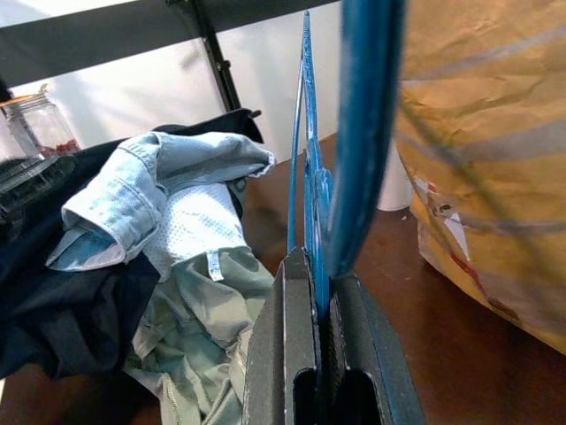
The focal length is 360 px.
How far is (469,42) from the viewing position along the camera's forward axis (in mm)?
191

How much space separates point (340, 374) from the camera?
67 millimetres

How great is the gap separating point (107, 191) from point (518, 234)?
0.30m

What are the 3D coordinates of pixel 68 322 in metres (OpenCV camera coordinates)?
(-0.175, 0.093, 0.286)

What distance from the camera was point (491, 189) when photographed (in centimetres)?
22.0

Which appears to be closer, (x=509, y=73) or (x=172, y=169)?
(x=509, y=73)

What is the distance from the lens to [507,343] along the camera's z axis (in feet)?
0.94

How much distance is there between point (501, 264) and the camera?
24.3 centimetres

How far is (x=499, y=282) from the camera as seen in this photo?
0.26 metres

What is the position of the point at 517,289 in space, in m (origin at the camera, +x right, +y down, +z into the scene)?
(0.161, 0.057, 0.245)

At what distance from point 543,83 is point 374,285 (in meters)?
0.26

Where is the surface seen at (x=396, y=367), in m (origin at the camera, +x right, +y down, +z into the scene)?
(0.021, 0.030, 0.067)

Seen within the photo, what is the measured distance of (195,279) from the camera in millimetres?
340

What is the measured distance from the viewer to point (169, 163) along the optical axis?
1.201 feet

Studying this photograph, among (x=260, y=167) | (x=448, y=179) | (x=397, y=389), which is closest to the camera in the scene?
(x=397, y=389)

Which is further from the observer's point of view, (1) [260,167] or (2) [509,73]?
(1) [260,167]

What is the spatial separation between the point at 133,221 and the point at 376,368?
278 mm

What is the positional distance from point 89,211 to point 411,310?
0.30m

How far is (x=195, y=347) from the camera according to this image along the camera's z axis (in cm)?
35.2

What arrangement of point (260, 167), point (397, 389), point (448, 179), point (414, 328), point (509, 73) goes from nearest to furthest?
point (397, 389) < point (509, 73) < point (448, 179) < point (414, 328) < point (260, 167)

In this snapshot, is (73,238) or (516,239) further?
(73,238)

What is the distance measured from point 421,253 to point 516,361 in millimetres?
141

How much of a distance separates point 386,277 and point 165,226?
0.24 meters
